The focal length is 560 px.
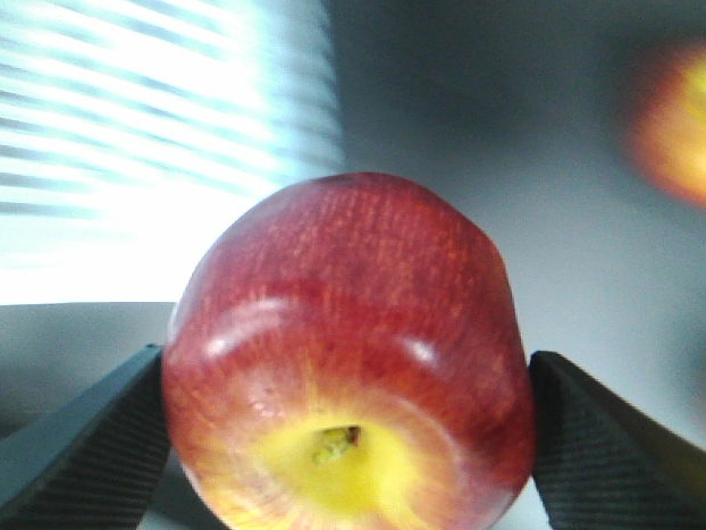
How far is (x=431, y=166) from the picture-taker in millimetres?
331

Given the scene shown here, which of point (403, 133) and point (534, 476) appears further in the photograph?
point (403, 133)

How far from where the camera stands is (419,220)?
11.3 cm

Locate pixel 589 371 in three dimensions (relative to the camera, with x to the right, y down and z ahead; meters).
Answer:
(0.143, 0.064, 0.342)

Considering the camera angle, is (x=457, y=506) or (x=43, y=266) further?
(x=43, y=266)

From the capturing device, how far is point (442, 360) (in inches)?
3.69

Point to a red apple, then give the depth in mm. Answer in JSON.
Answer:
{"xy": [355, 289], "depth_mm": 96}

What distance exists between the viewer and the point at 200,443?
4.09 inches

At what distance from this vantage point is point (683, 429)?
1.111ft

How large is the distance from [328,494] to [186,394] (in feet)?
0.11

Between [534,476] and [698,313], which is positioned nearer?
[534,476]

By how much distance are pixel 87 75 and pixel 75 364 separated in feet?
0.64

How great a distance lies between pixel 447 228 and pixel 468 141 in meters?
0.22

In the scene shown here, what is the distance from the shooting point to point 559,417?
0.345ft

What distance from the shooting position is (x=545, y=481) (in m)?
0.11

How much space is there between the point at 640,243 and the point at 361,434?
0.25 metres

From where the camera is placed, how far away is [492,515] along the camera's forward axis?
0.11 metres

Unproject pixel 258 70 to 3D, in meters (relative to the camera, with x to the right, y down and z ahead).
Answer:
(-0.054, -0.113, 0.326)
